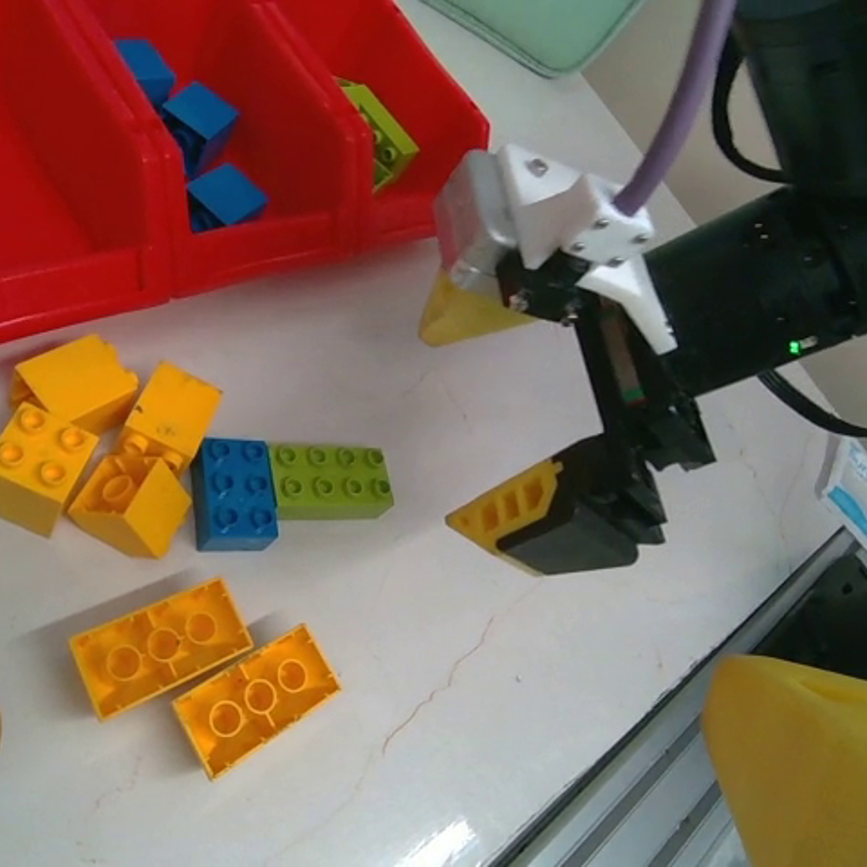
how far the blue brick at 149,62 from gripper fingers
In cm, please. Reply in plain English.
Looks like 41 cm.
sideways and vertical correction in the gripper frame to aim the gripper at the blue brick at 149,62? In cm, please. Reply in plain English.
It's 11 cm left and 9 cm up.
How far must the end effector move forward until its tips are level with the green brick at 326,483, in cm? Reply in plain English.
22 cm from the fingertips.
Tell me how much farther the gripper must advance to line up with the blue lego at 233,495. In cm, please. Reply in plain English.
Something like 20 cm.
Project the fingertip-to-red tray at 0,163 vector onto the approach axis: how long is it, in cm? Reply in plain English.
Something like 31 cm.
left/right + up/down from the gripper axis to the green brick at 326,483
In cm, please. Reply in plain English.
Move 1 cm left and 9 cm down.
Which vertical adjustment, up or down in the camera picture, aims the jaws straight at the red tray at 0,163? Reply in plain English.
Go up.
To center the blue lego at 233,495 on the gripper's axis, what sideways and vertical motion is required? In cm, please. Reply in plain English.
Go 5 cm left and 9 cm down.
